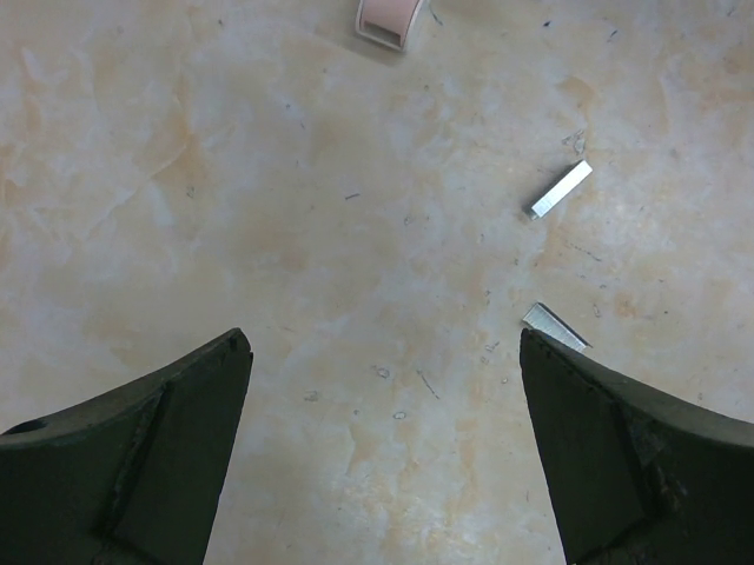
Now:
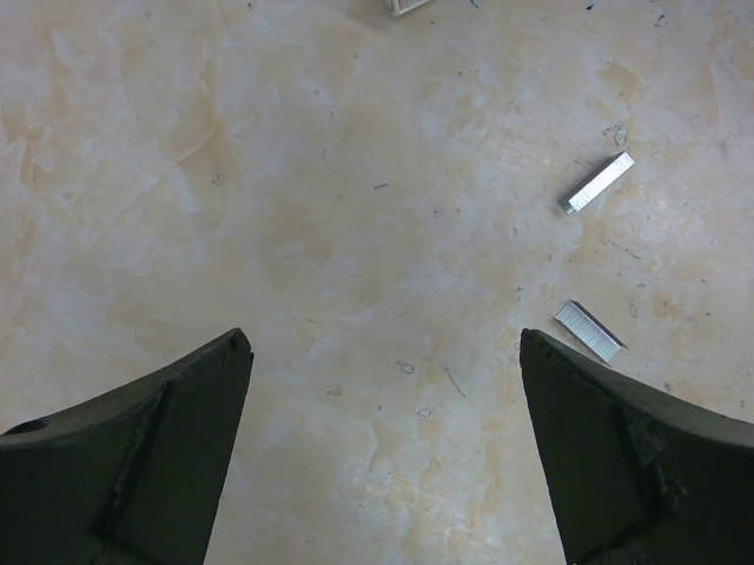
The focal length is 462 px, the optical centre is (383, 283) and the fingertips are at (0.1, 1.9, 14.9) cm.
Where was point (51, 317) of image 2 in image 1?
[25, 331]
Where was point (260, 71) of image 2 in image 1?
[232, 86]
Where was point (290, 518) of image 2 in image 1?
[270, 524]
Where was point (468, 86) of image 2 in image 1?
[434, 98]
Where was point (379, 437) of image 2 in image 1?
[357, 440]
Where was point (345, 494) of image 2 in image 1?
[325, 498]
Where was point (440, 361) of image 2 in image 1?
[413, 365]
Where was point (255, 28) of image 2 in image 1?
[226, 45]
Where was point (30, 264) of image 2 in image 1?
[2, 279]
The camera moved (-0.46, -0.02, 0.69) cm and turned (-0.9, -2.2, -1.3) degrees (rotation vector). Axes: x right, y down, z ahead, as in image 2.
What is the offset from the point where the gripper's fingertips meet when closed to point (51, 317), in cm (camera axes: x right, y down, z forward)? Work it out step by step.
In image 1: (25, 331)
Lens distortion: small
Corrected for the turn = (25, 331) rotated by (0.9, 2.2, 1.3) degrees = (52, 315)
Disparity in y = 315 - 317 = -2 px, too small to triangulate
Estimated depth: about 23.8 cm
Right of the camera: about -17.4 cm
Down from the camera: about 1.8 cm
From the fingertips = (right, down, depth) - fingertips = (-17.4, 1.8, 23.8) - (0.1, 1.9, 14.9) = (-17.5, -0.1, 8.9) cm
Between the fingers? no
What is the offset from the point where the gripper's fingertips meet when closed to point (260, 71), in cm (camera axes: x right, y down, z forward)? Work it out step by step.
In image 1: (232, 86)
Lens distortion: small
Corrected for the turn = (232, 86) rotated by (0.9, 2.2, 1.3) degrees = (255, 77)
Disparity in y = 77 - 71 = 6 px, too small to triangulate
Estimated depth: about 22.7 cm
Right of the camera = (x - centre x) * depth / focal length = (260 - 383) * 22.7 / 462 = -6.0 cm
Down from the camera = (y - centre y) * depth / focal length = (71 - 283) * 22.7 / 462 = -10.4 cm
From the fingertips = (right, down, depth) - fingertips = (-6.0, -10.4, 22.7) - (0.1, 1.9, 14.9) = (-6.1, -12.3, 7.8) cm
Between the fingers? no
